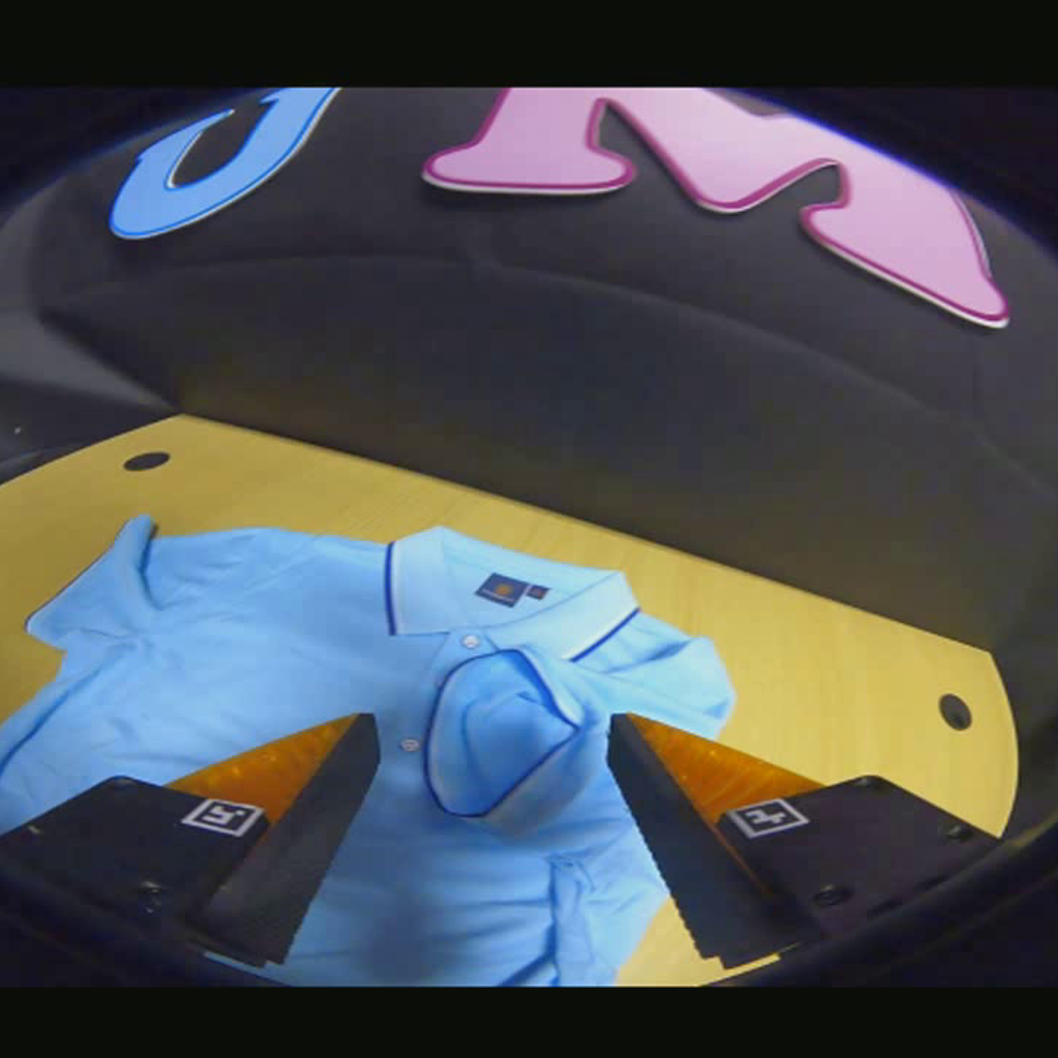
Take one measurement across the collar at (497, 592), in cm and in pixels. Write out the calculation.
Real size ≈ 18.1 cm
Edge pixels: (385, 576), (637, 612)
Size in the image = √((637 - 385)² + (612 - 576)²) = 255 px
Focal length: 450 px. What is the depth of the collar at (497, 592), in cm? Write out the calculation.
Depth = focal length × real size / size in the image = 450 × 18.1 / 255 = 31.9 cm
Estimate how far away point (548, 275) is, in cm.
22.2
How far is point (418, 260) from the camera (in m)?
0.237
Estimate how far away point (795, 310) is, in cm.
16.9
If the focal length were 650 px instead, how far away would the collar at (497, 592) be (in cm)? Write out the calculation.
Depth = focal length × real size / size in the image = 650 × 18.1 / 255 = 46.1 cm
